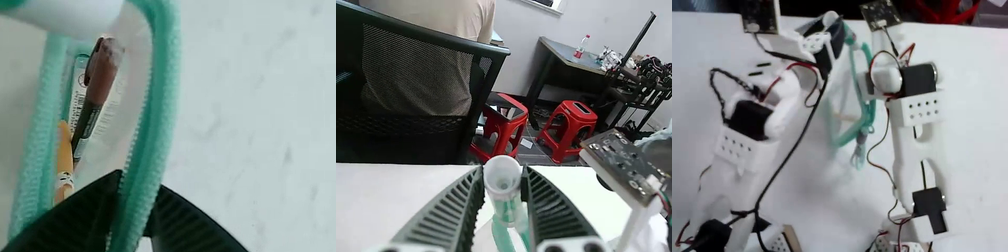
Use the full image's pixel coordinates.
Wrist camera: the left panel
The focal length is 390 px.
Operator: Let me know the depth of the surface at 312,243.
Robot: 12.5 inches.
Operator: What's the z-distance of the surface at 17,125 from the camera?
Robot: 11.8 inches.
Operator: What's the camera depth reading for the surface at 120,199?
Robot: 4.9 inches.
